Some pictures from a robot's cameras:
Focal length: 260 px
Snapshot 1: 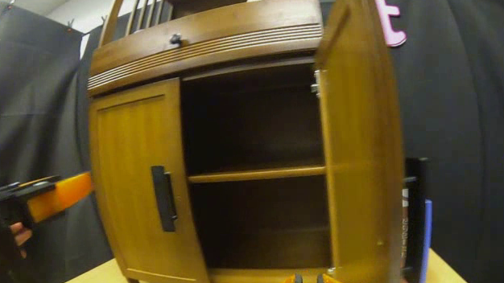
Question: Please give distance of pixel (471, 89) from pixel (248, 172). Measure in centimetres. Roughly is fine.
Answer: Approx. 116cm

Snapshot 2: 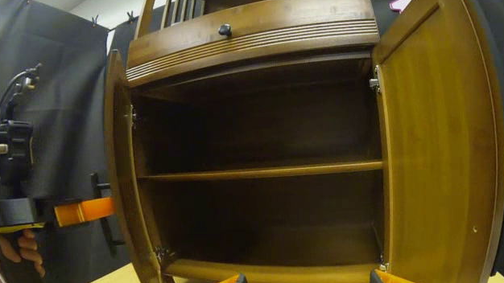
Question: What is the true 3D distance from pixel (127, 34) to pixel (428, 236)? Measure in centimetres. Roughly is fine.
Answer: Approx. 202cm

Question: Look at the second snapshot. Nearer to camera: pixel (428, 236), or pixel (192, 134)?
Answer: Pixel (428, 236)

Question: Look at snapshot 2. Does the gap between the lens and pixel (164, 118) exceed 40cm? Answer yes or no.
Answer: Yes

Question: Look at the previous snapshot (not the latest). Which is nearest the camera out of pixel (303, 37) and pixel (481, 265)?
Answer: Pixel (303, 37)

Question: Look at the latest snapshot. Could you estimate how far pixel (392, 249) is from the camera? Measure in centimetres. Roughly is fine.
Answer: Approx. 38cm

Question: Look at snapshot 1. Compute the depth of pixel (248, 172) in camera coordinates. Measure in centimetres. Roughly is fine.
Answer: Approx. 53cm

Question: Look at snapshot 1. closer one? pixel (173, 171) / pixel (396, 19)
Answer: Pixel (173, 171)

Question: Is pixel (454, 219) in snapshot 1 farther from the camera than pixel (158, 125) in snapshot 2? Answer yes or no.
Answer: Yes

